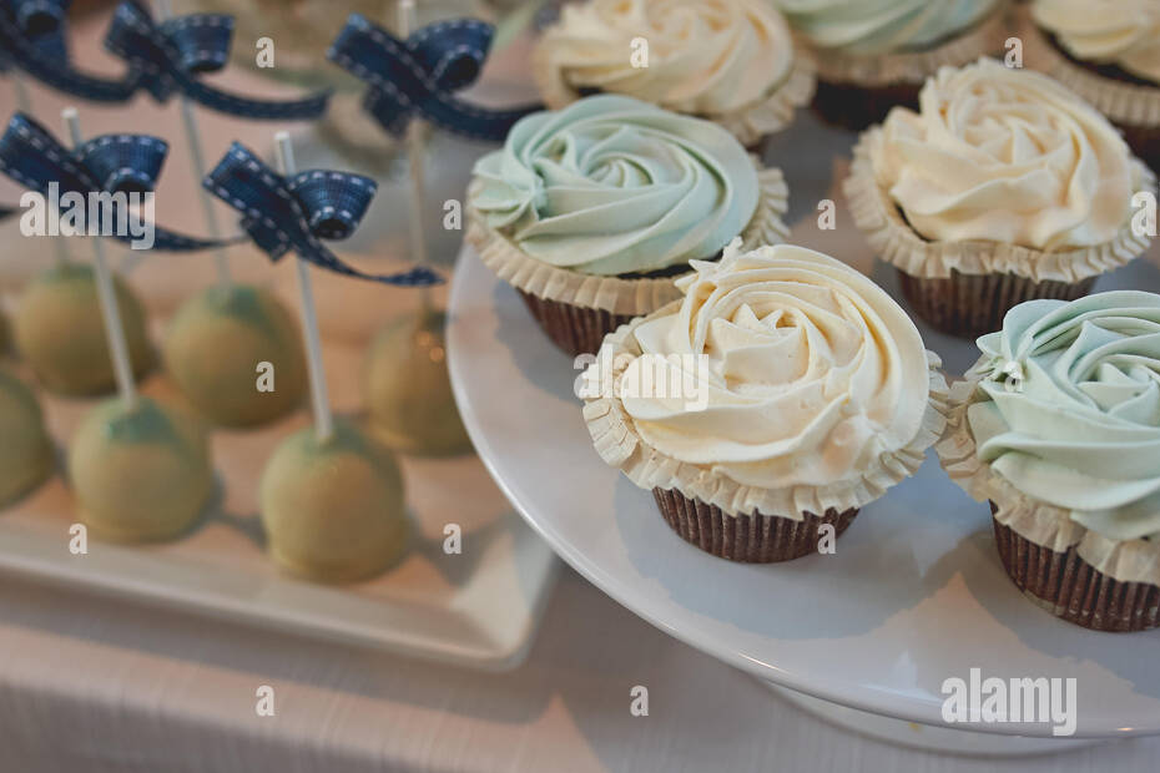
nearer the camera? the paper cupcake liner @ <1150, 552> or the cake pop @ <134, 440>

paper cupcake liner

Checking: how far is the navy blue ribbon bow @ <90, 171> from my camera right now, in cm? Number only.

47.1

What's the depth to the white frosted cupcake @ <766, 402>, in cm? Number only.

41.8

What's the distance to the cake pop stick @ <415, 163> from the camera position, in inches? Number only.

20.5

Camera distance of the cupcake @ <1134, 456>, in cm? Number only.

41.0

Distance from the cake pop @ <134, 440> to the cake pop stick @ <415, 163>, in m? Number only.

0.104

